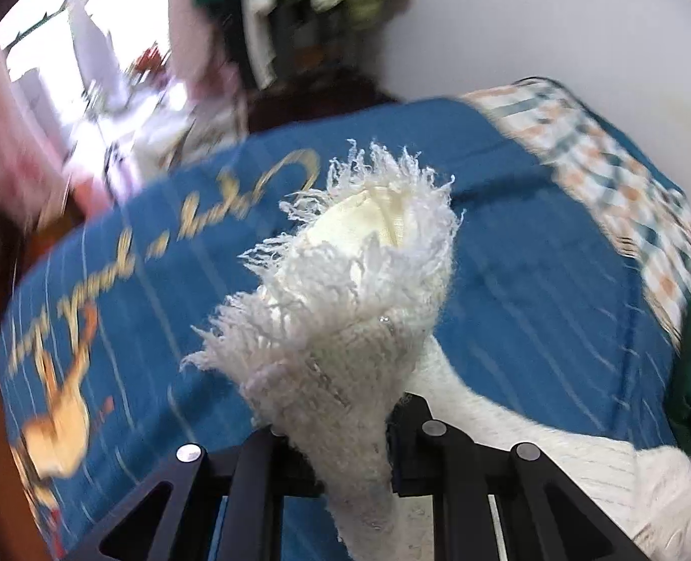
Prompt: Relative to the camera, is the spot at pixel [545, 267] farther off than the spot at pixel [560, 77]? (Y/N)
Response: N

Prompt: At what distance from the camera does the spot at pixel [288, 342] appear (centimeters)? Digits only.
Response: 8.1

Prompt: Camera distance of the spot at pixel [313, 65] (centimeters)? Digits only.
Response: 129.3

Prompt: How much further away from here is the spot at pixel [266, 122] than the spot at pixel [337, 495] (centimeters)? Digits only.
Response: 110.6

